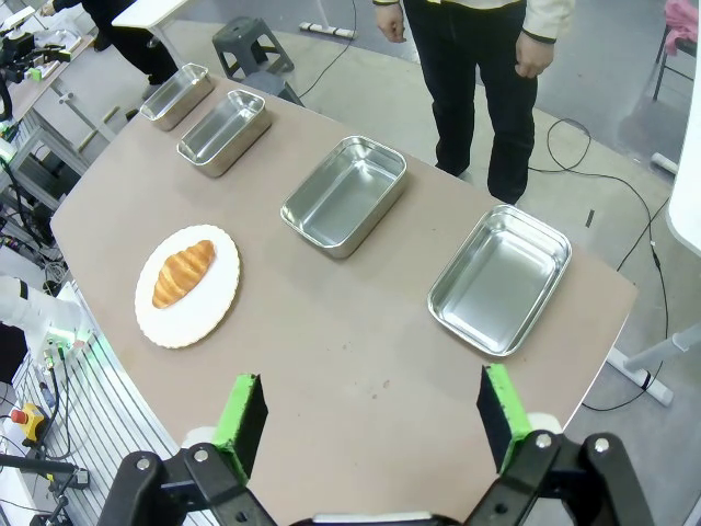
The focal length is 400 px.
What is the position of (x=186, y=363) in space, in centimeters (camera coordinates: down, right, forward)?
(14.8, -26.3, 58.6)

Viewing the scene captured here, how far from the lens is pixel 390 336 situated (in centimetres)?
52.3

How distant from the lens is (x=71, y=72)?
3.486m

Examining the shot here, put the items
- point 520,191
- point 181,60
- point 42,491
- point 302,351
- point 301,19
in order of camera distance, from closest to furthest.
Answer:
1. point 302,351
2. point 42,491
3. point 520,191
4. point 181,60
5. point 301,19

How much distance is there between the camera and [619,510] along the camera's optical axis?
0.198ft

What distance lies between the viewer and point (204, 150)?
779 millimetres

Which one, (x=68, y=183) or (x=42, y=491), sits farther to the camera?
(x=68, y=183)

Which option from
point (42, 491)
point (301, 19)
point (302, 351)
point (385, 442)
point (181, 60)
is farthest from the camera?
point (301, 19)

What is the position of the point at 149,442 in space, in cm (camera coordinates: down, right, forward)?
(35.5, -41.8, 69.6)

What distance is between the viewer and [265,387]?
21.18 inches

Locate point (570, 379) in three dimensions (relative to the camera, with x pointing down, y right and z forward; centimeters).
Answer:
(13.7, 27.6, 43.6)

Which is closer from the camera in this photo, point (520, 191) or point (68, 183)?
point (520, 191)

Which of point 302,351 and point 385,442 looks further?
point 302,351

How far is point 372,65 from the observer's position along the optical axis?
2115 millimetres

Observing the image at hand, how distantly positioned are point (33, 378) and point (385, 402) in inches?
40.93

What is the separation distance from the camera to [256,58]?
223.6cm

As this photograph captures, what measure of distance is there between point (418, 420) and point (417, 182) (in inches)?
14.08

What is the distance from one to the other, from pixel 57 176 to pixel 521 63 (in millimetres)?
2646

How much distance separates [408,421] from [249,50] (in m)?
2.286

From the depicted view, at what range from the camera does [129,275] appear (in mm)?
697

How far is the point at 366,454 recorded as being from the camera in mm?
467

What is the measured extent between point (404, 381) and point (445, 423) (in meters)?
0.076

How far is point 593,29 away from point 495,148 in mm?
1599
